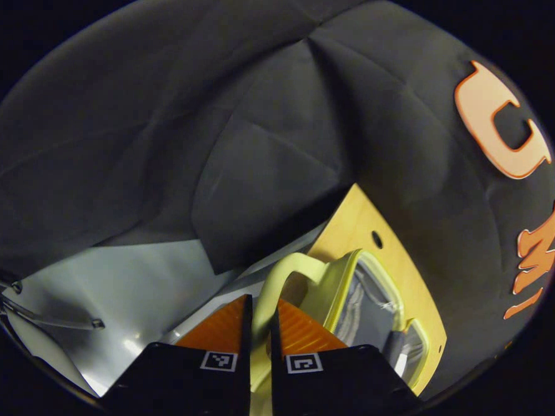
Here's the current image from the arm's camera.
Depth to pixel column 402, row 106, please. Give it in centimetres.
35.9 cm

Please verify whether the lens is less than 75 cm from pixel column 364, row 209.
yes

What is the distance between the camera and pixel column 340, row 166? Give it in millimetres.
572 mm

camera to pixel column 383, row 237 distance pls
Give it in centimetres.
53.2 cm

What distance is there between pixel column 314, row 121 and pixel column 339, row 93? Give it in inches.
4.7 in

